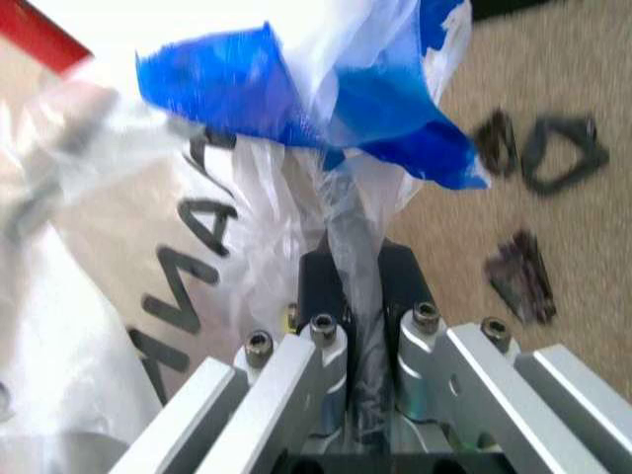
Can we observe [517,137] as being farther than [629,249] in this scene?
Yes

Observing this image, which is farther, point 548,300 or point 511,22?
point 511,22

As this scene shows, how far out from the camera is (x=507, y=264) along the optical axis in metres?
0.318

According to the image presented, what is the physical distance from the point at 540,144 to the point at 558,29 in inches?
3.76

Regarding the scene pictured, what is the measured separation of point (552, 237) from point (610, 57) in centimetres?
13.9

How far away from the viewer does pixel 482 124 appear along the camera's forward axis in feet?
1.171

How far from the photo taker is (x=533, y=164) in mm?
323

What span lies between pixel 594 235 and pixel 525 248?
0.053m

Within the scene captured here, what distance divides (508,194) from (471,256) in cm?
6.1

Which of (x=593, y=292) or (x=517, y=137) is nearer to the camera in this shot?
(x=593, y=292)

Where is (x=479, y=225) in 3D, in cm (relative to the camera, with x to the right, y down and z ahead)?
(17.8, -1.2, 33.9)

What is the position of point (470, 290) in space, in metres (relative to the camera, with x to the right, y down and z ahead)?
(0.162, 0.039, 0.328)

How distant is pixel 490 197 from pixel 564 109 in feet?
0.301

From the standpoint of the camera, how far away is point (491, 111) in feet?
1.165

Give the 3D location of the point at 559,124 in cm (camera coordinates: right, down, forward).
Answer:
(24.6, -8.6, 31.5)

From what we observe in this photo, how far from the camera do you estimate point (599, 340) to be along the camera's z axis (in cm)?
26.4

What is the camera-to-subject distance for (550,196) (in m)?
0.309

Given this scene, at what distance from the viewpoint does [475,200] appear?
0.347 m

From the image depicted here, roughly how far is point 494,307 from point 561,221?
0.085m

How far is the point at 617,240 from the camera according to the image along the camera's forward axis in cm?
27.3

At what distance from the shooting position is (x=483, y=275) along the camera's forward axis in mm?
327
